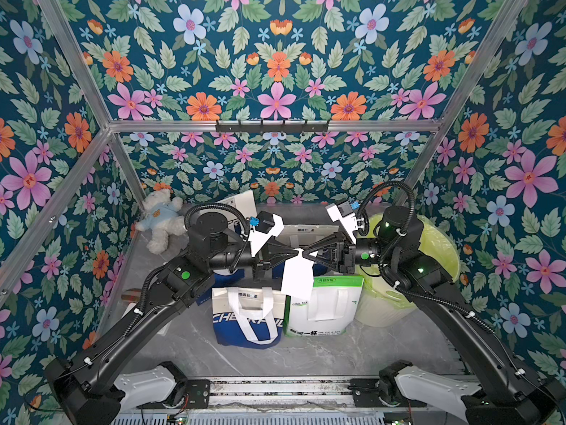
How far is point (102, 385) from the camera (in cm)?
39.6
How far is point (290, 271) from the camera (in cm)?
61.3
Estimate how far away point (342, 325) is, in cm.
80.4
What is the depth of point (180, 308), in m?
0.469
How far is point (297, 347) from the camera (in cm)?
83.6
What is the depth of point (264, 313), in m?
0.642
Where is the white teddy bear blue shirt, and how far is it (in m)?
(161, 216), 1.064 m
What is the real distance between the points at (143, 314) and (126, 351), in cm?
5.9
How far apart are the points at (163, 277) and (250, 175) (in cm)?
75.5
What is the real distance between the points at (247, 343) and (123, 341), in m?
0.374
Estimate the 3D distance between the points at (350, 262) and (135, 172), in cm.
97.4
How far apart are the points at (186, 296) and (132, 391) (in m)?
0.228
